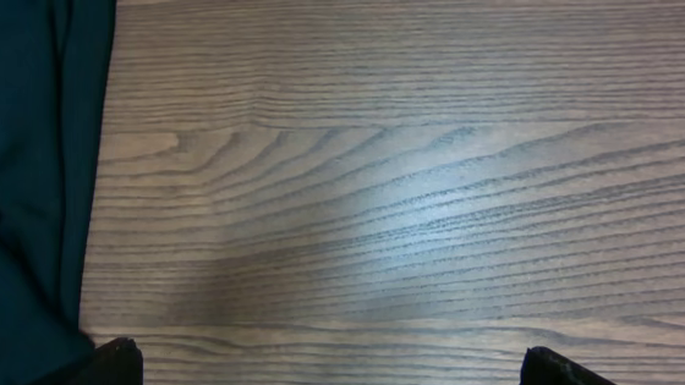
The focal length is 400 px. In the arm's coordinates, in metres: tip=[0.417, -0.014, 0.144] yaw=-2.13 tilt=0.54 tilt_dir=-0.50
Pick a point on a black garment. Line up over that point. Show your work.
Black garment: pixel (23, 47)
Spot straight below the gripper: (340, 296)
Error right in the image ≈ -0.200 m
Error up in the image ≈ 0.153 m
Image right, in the arm's axes = (cos(yaw), sin(yaw)) = (cos(-2.13), sin(-2.13)) = (-0.531, -0.848)
Image up, in the arm's axes = (-sin(yaw), cos(yaw)) = (0.848, -0.531)
Move = error right × image right + error up × image up = -0.200 × (-0.531, -0.848) + 0.153 × (0.848, -0.531) = (0.236, 0.088) m
Goal = tip + move = (0.417, -0.014) + (0.236, 0.088) = (0.653, 0.074) m
Distance to move = √(0.236² + 0.088²) = 0.252 m
Lined up before moving (within 0.02 m)? 0.252 ≥ 0.02, so no
